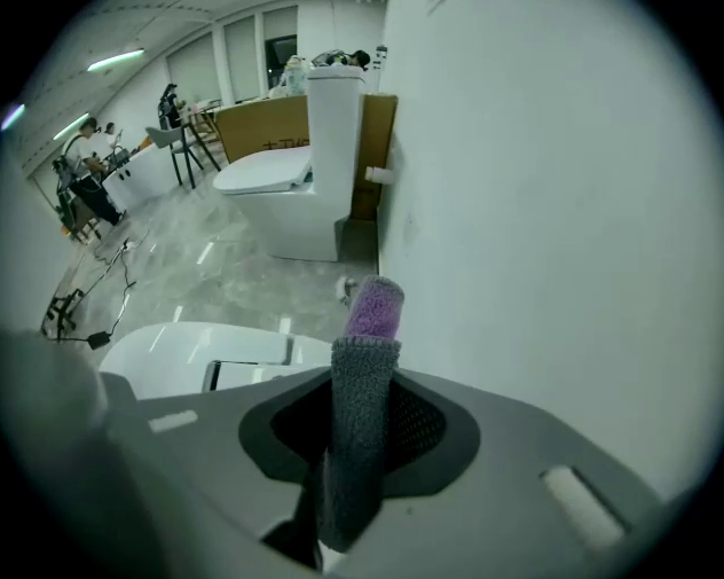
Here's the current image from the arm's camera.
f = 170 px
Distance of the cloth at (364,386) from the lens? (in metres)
about 0.081 m
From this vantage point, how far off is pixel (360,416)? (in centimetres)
about 7.9 cm
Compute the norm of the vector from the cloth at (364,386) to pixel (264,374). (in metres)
about 0.104 m
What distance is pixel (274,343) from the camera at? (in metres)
about 0.157 m
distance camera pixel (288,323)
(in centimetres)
about 69.1 cm
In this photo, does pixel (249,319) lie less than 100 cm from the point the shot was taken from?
yes
